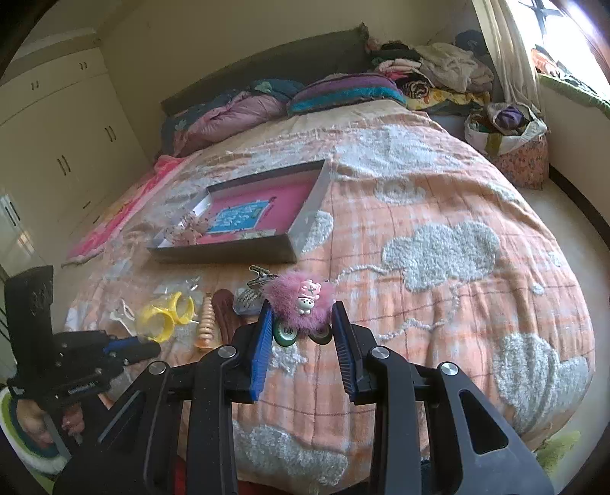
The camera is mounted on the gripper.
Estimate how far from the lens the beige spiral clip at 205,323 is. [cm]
roughly 24.2 cm
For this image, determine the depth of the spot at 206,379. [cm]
roughly 6.1 cm
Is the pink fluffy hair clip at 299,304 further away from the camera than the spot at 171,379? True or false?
true
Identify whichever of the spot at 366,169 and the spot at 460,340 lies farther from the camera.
the spot at 366,169
